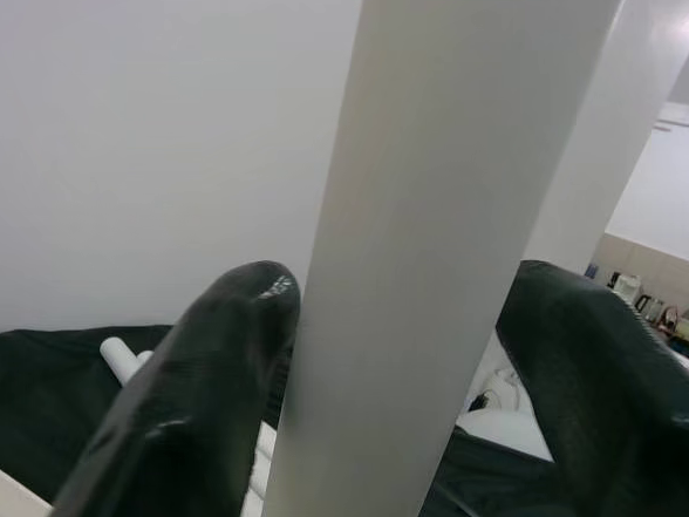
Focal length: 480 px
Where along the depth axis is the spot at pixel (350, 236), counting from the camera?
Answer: 2.9 in
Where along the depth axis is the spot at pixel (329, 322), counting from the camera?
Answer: 3.1 in
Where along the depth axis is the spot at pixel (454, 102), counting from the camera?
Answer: 2.5 in
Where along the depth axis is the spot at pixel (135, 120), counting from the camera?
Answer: 19.3 in
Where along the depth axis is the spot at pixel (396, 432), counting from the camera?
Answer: 3.2 in
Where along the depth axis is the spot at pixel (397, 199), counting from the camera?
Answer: 2.7 in
